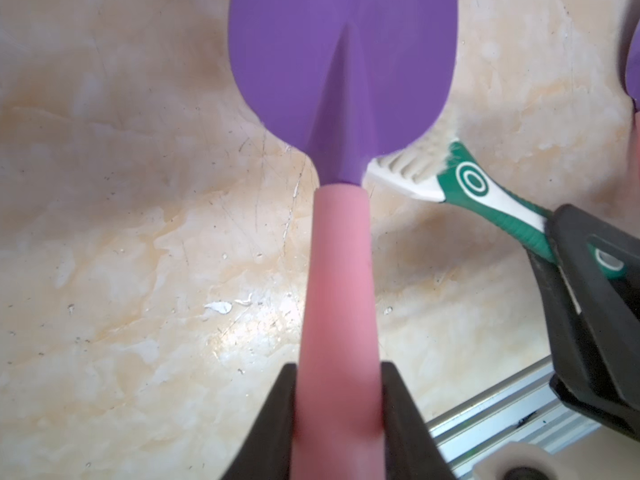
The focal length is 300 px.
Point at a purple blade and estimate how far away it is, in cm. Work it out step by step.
Position in the image: (342, 22)
Edge pixels: (230, 63), (453, 63)
Apparent size = 453 - 230 = 223 px
True size ≈ 7.0 cm
Depth = focal length · true size / apparent size = 300 · 7.0 / 223 = 9.4 cm
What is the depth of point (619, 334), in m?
0.12
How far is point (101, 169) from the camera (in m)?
0.18
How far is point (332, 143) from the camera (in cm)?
9.3
